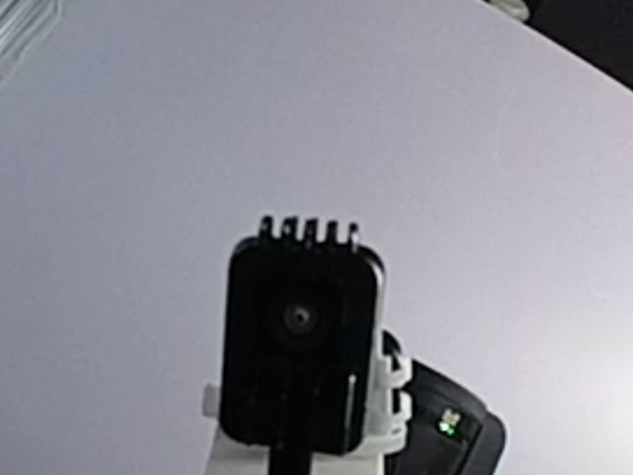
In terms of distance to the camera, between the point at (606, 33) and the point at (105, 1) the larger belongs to the point at (606, 33).
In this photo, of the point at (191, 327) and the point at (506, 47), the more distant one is the point at (506, 47).
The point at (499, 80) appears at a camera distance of 77.3 centimetres.
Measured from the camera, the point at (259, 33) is 77.7 centimetres away.
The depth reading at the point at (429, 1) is 79.9 centimetres.
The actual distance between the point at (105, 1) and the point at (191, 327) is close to 36.4 centimetres.
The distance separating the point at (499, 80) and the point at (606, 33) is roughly 226.1 centimetres.
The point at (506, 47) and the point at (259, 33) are 25.4 centimetres apart.
